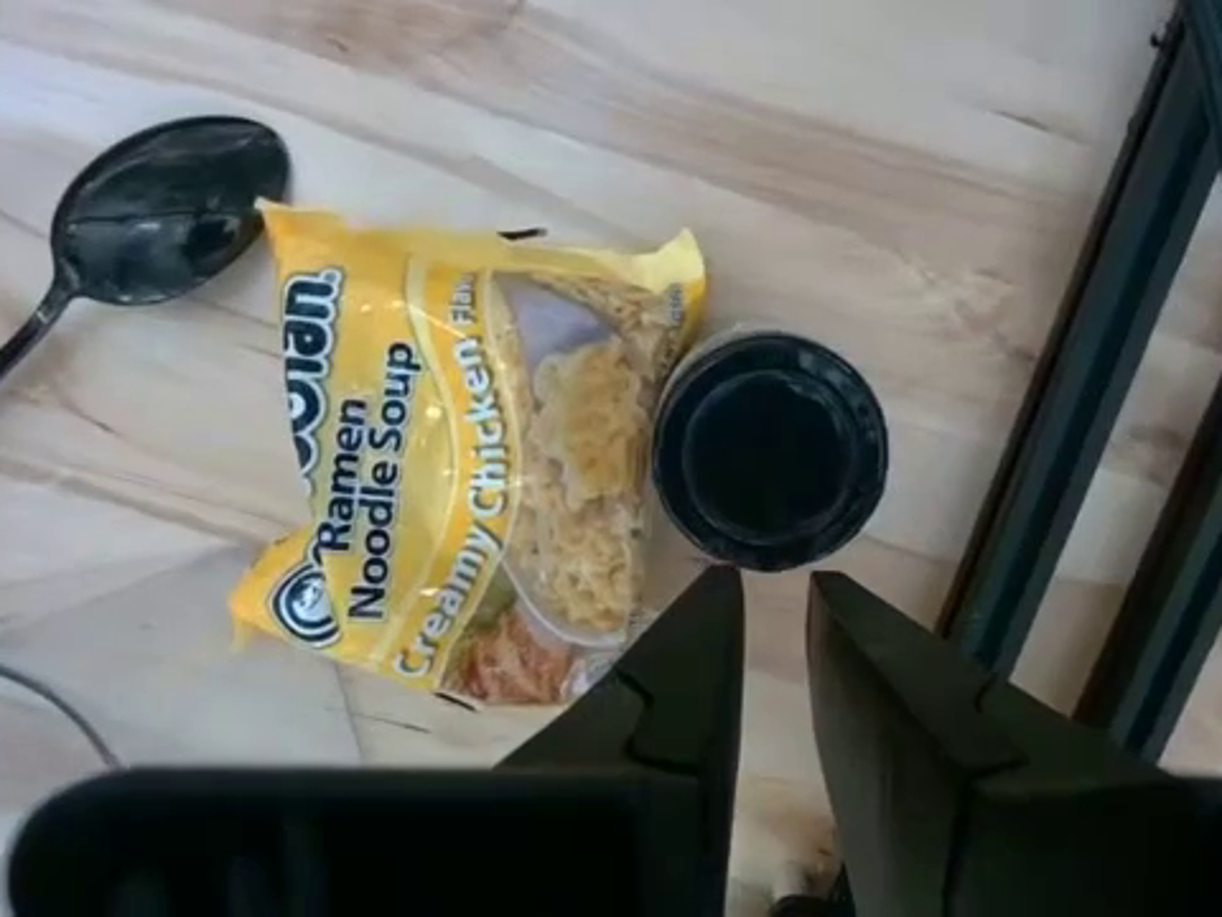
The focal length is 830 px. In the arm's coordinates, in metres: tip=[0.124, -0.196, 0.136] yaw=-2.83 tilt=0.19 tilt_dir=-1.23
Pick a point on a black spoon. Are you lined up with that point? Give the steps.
Black spoon: at (154, 225)
Going straight down, the gripper lands at: (758, 518)
Error right in the image ≈ -0.168 m
Error up in the image ≈ 0.063 m
Image right, in the arm's axes = (cos(yaw), sin(yaw)) = (cos(-2.83), sin(-2.83)) = (-0.952, -0.307)
Image up, in the arm's axes = (-sin(yaw), cos(yaw)) = (0.307, -0.952)
Move = error right * image right + error up * image up = -0.168 * (-0.952, -0.307) + 0.063 * (0.307, -0.952) = (0.179, -0.008) m
Target = tip + move = (0.124, -0.196) + (0.179, -0.008) = (0.303, -0.204) m
Length of the move = sqrt(0.179^2 + (-0.008)^2) = 0.179 m
Lined up (within 0.02 m)? 0.179 >= 0.02, so no
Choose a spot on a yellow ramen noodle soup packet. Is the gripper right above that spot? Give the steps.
Yellow ramen noodle soup packet: at (482, 347)
Going straight down, the gripper lands at: (758, 518)
Error right in the image ≈ -0.067 m
Error up in the image ≈ 0.030 m
Image right, in the arm's axes = (cos(yaw), sin(yaw)) = (cos(-2.83), sin(-2.83)) = (-0.952, -0.307)
Image up, in the arm's axes = (-sin(yaw), cos(yaw)) = (0.307, -0.952)
Move = error right * image right + error up * image up = -0.067 * (-0.952, -0.307) + 0.030 * (0.307, -0.952) = (0.073, -0.008) m
Target = tip + move = (0.124, -0.196) + (0.073, -0.008) = (0.197, -0.204) m
Length of the move = sqrt(0.073^2 + (-0.008)^2) = 0.073 m
Lined up (within 0.02 m)? 0.073 >= 0.02, so no
